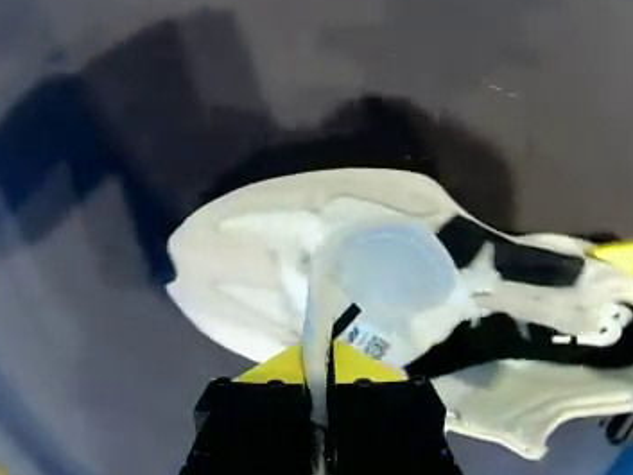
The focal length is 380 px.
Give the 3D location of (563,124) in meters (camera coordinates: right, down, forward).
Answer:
(0.156, -0.067, 0.195)

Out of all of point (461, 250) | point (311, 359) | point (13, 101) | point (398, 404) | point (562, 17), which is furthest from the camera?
point (13, 101)

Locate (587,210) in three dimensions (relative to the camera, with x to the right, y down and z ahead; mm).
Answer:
(180, -13, 206)

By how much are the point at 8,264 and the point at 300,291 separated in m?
0.259

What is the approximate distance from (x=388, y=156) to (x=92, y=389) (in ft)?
0.947

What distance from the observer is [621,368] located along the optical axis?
172mm

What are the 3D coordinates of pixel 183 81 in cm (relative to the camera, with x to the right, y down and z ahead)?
(-7.9, -9.1, 20.2)

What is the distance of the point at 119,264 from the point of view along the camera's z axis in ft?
0.751

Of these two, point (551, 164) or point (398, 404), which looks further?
point (551, 164)

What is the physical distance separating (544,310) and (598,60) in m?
0.183

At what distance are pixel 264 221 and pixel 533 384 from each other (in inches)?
6.59

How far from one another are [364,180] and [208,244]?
82mm

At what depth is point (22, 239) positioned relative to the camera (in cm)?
23.1

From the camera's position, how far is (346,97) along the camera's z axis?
0.655ft

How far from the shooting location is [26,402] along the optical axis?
27.2cm

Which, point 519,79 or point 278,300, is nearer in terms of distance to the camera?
point 278,300

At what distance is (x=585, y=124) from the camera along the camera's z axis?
0.193 m

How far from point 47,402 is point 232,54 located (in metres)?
0.343

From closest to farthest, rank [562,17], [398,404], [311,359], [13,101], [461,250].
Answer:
[398,404]
[311,359]
[461,250]
[562,17]
[13,101]

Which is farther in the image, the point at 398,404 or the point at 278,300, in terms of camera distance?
the point at 278,300

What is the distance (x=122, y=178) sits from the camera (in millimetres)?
216

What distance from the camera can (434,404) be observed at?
8.4cm

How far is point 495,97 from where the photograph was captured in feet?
0.637
